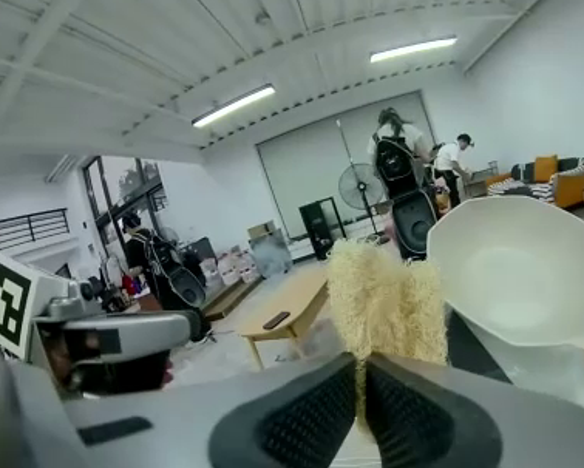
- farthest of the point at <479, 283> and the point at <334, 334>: The point at <334, 334>
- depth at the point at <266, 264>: 15.2 ft
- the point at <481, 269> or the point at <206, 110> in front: The point at <481, 269>
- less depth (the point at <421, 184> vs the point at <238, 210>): The point at <421, 184>
